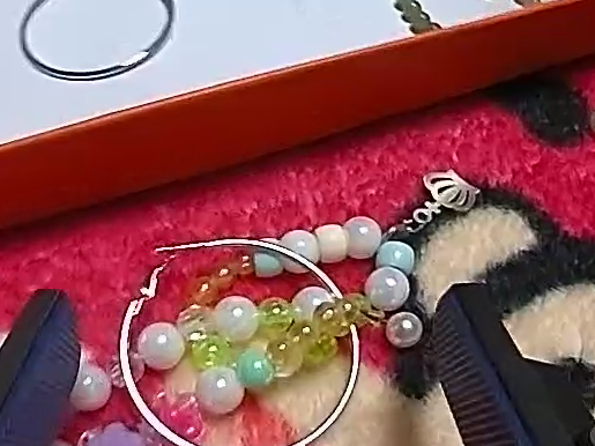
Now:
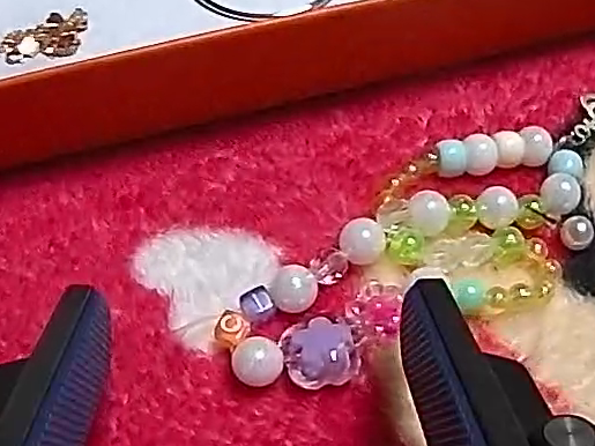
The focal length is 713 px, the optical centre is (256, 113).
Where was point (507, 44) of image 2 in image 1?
[344, 124]
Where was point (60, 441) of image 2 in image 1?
on the gripper
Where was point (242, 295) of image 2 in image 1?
hidden
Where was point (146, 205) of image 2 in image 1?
out of view
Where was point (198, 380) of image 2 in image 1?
out of view
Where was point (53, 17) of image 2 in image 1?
out of view
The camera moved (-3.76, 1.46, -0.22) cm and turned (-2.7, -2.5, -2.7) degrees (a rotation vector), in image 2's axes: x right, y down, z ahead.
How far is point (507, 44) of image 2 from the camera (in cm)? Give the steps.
In image 1: (344, 124)
Lens distortion: too large to triangulate
Estimated depth ≈ 18.5 cm
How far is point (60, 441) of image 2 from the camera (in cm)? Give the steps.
In image 1: it moves with the camera, so can't triangulate
Estimated depth ≈ 9.1 cm
